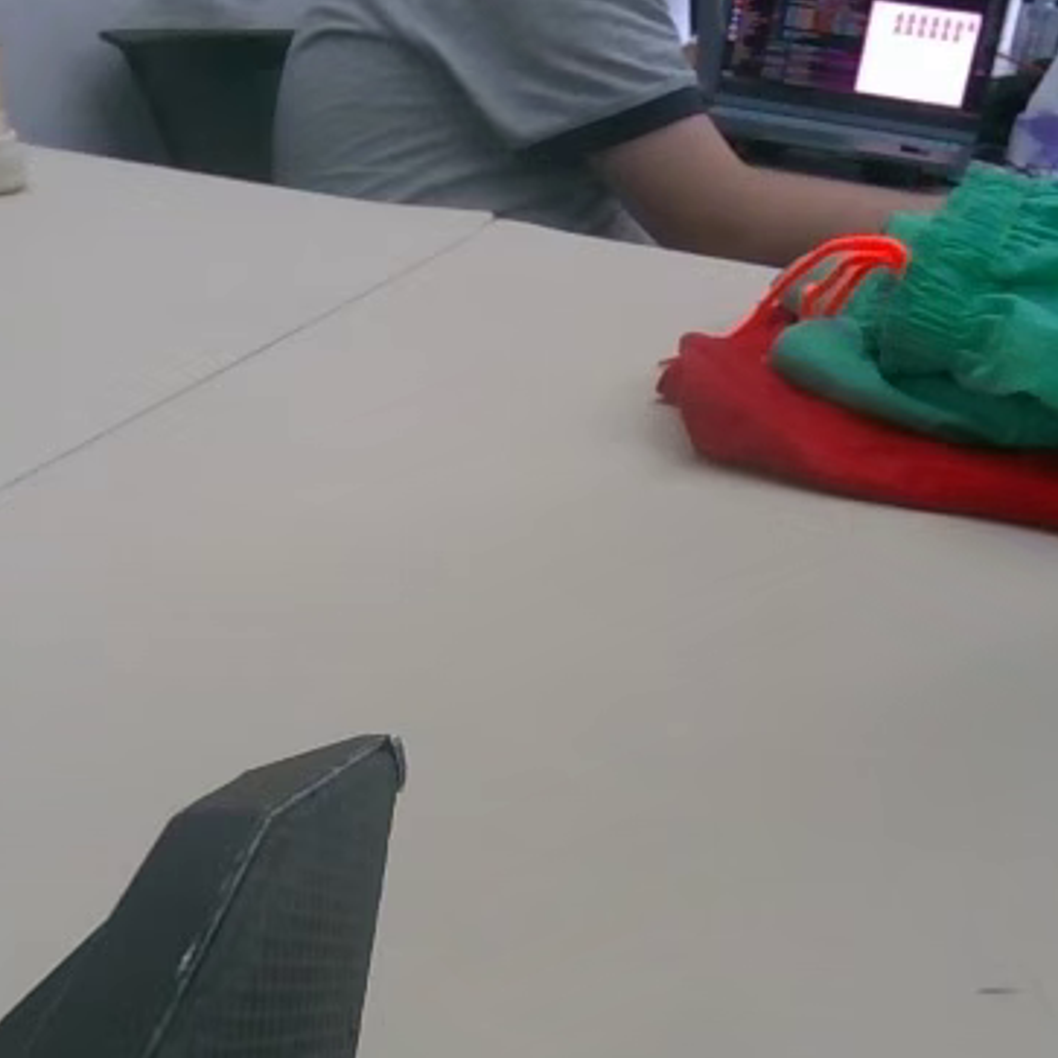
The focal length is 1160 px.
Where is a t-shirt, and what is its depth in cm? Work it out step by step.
Position in the image: (438, 91)
Endpoints: (289, 54), (689, 116)
Size in the image = √((689 − 289)² + (116 − 54)²) = 405 px
Physical size ≈ 33.0 cm
Depth = focal length × physical size ÷ size in the image = 1160 × 33.0 ÷ 405 = 94.5 cm
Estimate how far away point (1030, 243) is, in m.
0.41
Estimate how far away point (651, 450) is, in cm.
40.3
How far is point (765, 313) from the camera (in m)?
0.49
